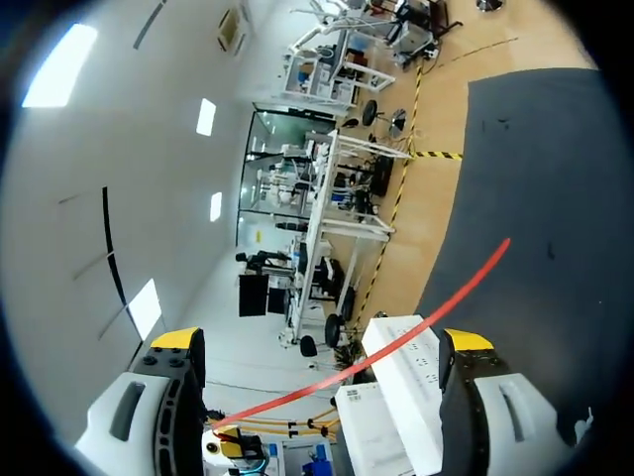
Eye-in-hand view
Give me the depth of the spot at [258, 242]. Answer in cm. about 567.3 centimeters
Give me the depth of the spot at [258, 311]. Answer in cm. about 249.9 centimeters
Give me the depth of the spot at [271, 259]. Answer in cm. about 362.1 centimeters
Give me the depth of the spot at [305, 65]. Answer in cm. about 297.7 centimeters
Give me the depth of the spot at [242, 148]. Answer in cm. about 509.0 centimeters
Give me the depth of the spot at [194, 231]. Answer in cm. about 334.6 centimeters
